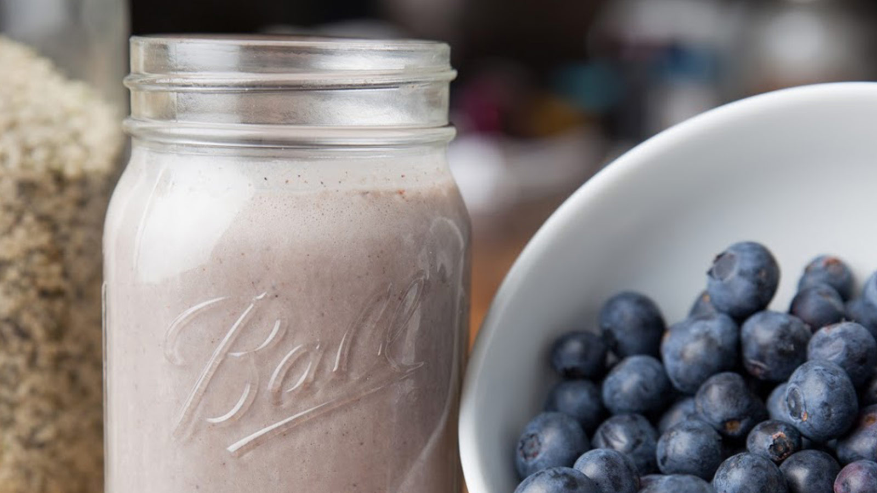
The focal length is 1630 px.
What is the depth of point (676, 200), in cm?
39.3
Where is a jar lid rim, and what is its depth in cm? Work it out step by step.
Pixel: (282, 61)
Edge pixels: (129, 61), (448, 61)
Size in pixels = 448 - 129 = 319 px
True size ~ 6.8 cm
Distance from the camera = focal length * true size / size in pixels = 1630 * 6.8 / 319 = 34.7 cm
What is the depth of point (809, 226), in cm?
39.6
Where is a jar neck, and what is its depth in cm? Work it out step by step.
Pixel: (288, 91)
Edge pixels: (125, 83), (446, 93)
Size in pixels = sqrt((446 - 125)**2 + (93 - 83)**2) = 321 px
True size ~ 6.8 cm
Distance from the camera = focal length * true size / size in pixels = 1630 * 6.8 / 321 = 34.5 cm
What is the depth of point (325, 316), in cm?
34.3
